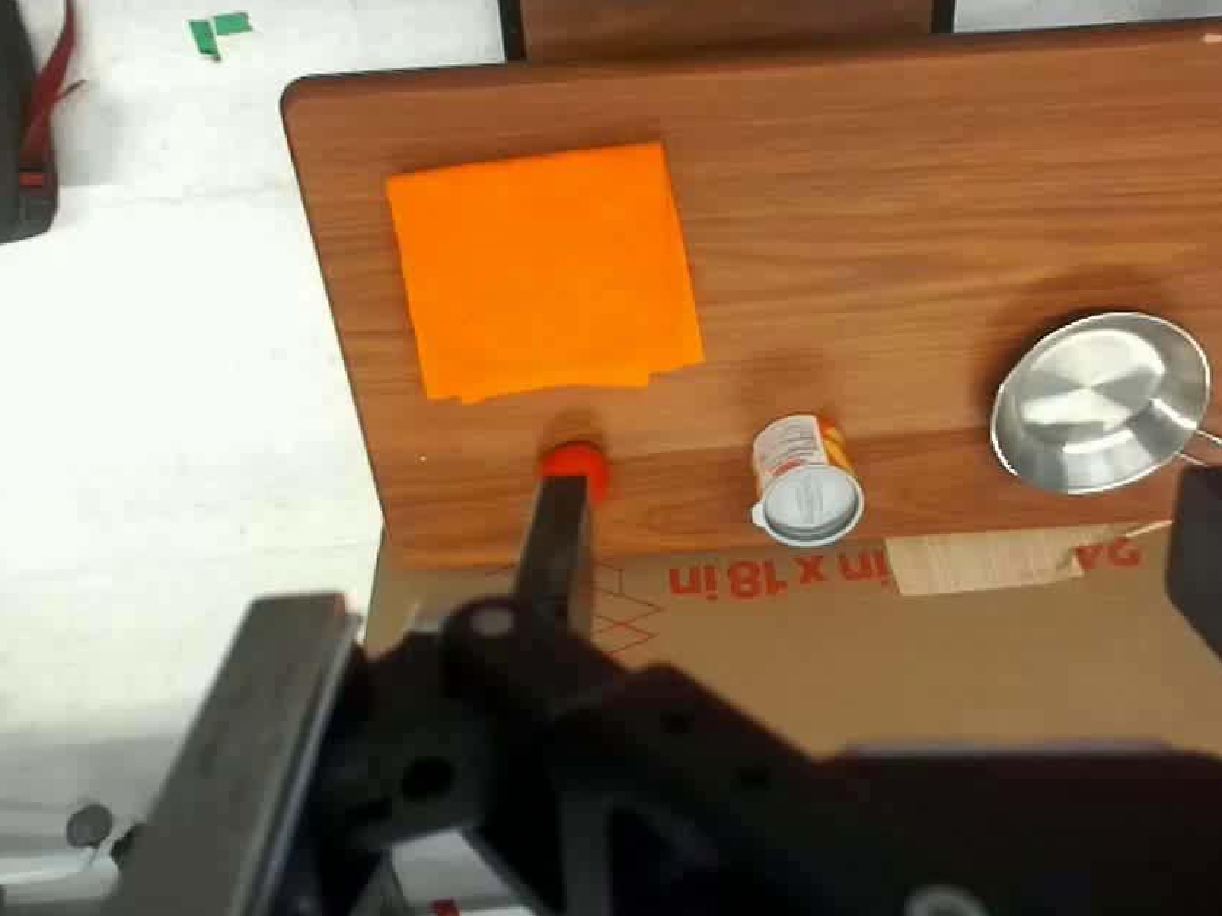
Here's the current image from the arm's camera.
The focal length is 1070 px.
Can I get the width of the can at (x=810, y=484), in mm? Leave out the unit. 62
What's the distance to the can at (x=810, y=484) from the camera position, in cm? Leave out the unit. 63.1
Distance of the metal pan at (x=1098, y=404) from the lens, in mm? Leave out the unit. 661
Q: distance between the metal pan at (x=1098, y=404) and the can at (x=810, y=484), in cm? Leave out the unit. 19.0
